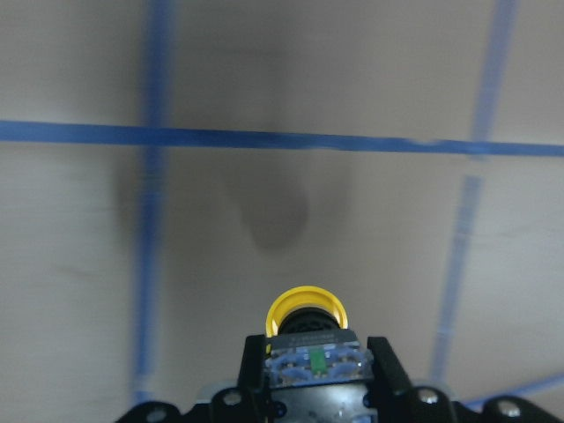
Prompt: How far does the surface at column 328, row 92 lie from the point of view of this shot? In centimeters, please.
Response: 27.1

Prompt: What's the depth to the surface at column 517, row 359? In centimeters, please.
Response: 41.3

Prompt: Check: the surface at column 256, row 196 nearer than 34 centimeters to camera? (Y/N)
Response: Y

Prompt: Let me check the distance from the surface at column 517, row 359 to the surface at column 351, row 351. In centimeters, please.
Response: 36.2

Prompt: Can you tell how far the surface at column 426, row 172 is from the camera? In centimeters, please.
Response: 31.6

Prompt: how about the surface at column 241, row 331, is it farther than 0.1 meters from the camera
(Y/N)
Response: Y

